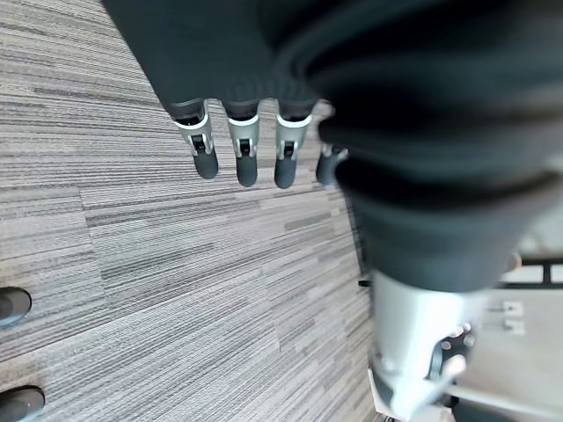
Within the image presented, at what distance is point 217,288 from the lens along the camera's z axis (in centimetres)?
74.4

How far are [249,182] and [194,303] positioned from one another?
60.0 cm

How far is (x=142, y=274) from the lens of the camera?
0.615 m

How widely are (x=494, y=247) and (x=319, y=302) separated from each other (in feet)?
3.364

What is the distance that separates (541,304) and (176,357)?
1.854m

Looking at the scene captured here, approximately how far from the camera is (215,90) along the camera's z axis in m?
0.077

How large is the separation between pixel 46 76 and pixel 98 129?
4.80 inches

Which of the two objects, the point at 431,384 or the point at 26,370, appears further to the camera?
the point at 26,370

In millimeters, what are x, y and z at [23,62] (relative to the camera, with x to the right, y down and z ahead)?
(-491, -308, 500)

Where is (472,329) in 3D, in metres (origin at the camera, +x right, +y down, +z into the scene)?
(0.073, 0.040, 0.109)

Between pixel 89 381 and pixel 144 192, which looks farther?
pixel 144 192

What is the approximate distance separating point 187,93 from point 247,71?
27 millimetres

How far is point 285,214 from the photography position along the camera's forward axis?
0.957 metres

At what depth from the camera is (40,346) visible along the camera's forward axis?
48.0 cm

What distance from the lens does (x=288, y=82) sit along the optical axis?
0.215 ft

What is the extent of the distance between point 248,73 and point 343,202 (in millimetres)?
1200

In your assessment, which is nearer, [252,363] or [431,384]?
[431,384]

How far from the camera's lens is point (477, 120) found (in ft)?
0.126

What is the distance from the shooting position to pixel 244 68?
0.207 feet

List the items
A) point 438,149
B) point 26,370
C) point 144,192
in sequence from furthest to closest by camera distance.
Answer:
1. point 144,192
2. point 26,370
3. point 438,149

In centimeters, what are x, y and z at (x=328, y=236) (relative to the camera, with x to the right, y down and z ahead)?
(17.0, 3.3, 112.8)

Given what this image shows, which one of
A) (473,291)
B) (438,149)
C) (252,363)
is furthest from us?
(252,363)

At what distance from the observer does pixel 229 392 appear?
73.7 cm
